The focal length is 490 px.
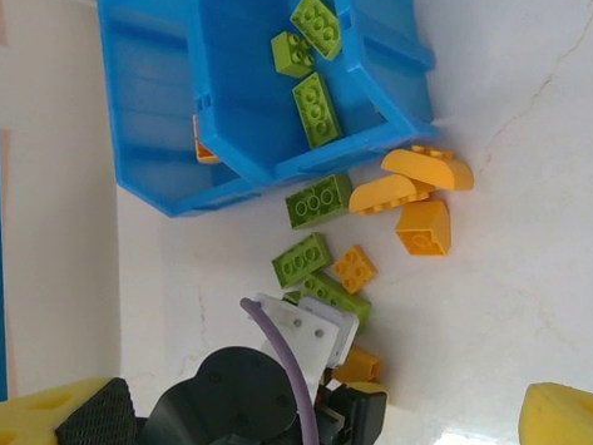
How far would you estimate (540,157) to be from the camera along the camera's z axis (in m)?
0.329

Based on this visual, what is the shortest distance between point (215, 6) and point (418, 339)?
0.323 metres

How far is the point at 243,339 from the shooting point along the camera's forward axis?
0.543 meters

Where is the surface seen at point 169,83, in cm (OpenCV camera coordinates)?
(-14.1, -15.5, 55.5)

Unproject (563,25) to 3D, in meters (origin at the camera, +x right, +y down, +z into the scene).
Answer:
(0.177, -0.131, 0.318)

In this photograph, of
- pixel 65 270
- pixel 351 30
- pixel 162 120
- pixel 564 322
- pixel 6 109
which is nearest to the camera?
pixel 351 30

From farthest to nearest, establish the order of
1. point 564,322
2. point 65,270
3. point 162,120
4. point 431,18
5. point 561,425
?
point 65,270 > point 162,120 > point 431,18 > point 564,322 > point 561,425

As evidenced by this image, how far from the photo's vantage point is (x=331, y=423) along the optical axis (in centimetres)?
33.5

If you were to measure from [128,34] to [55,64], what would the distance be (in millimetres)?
295

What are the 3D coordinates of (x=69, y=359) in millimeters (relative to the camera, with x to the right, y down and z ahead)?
(-344, 208, 756)

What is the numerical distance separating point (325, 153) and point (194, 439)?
232 mm

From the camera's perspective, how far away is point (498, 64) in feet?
1.140

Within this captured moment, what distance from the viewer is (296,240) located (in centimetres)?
48.6

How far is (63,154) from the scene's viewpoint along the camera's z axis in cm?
76.2

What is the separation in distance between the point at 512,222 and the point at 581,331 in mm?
85

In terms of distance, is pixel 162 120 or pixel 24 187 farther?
pixel 24 187

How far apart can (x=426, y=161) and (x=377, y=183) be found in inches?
1.78

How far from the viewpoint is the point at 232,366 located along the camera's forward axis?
0.262 m

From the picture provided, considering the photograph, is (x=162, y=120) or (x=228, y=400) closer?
(x=228, y=400)

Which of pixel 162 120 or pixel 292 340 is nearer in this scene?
pixel 292 340

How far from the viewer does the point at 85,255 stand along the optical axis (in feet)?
2.568

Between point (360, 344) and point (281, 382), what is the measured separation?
0.182 m

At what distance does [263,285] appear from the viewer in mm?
519
